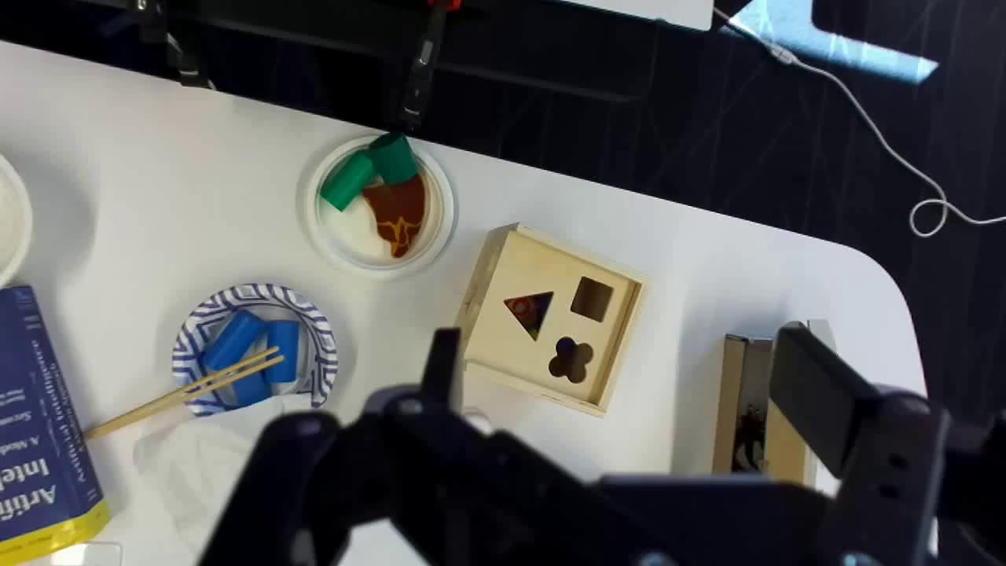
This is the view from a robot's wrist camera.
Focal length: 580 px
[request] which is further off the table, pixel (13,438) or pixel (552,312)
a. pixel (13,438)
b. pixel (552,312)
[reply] b
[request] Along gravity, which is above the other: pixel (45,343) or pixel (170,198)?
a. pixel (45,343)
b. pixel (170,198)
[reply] a
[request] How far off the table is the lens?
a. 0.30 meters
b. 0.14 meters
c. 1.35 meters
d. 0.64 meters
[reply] d
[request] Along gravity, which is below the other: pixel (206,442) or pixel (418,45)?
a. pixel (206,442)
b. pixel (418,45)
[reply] a
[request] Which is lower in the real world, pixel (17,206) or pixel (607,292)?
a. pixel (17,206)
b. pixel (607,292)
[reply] a
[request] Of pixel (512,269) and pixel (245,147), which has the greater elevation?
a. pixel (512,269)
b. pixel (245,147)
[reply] a
